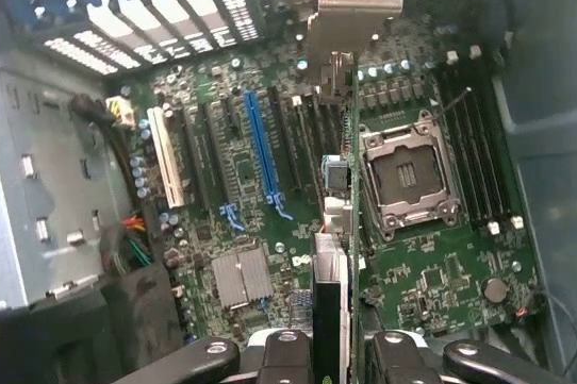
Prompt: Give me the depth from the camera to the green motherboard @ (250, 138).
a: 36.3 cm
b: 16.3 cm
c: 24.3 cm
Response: a

